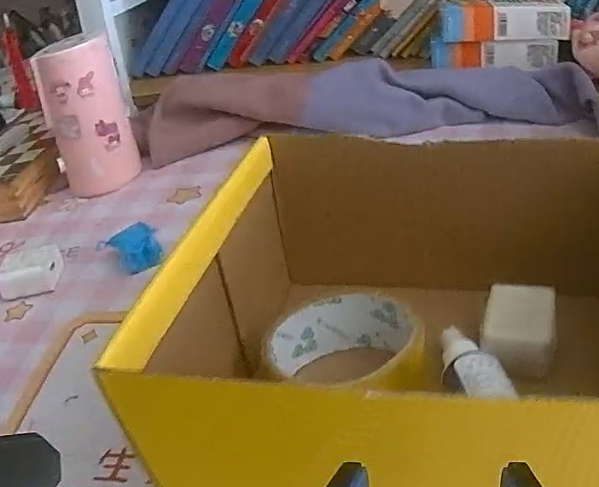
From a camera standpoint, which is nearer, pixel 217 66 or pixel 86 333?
pixel 86 333

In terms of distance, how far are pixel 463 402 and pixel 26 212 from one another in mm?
581

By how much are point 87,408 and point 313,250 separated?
0.601 ft

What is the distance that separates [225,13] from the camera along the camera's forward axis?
78.1 centimetres

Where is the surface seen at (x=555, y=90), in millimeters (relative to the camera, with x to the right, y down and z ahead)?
(266, -170, 633)

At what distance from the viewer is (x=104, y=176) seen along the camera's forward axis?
25.37 inches

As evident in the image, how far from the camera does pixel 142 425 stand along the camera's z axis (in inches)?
9.68

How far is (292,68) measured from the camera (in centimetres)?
78.8

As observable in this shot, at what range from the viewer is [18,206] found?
63.8cm

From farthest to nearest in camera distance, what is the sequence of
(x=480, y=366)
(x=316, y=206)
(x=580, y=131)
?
(x=580, y=131)
(x=316, y=206)
(x=480, y=366)

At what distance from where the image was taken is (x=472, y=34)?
2.163ft

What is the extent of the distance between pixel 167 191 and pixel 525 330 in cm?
40.1

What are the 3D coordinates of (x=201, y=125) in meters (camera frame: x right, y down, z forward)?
(-0.110, -0.130, 0.692)

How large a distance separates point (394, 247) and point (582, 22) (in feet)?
1.37

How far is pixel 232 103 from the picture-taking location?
0.69 metres

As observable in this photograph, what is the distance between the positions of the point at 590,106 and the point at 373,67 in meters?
0.23

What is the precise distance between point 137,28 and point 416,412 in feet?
2.48

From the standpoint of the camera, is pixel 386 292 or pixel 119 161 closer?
pixel 386 292

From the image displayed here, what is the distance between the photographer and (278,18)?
0.77m

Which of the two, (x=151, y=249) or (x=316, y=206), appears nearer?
(x=316, y=206)

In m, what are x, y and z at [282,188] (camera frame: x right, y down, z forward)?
(-0.011, -0.035, 0.414)

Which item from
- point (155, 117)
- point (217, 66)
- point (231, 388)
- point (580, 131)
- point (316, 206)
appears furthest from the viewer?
point (217, 66)

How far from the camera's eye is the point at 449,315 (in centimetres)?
39.9
